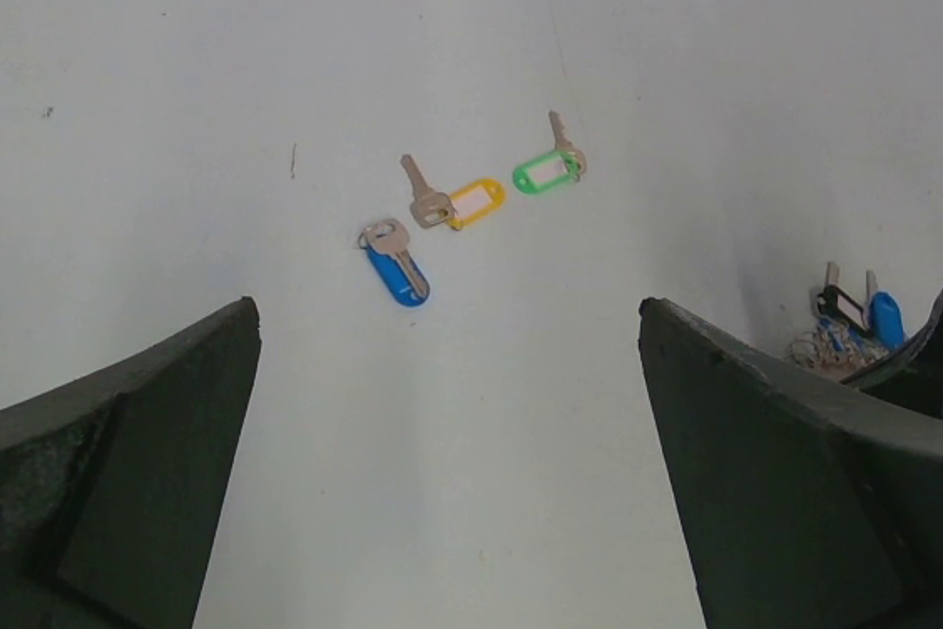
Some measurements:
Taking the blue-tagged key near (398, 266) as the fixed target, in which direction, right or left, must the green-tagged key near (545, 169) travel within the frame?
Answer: left
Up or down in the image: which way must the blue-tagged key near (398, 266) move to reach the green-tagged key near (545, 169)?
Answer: up
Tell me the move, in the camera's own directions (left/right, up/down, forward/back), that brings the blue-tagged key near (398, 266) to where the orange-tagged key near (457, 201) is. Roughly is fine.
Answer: 3 cm to the right, then 4 cm up, then 3 cm forward
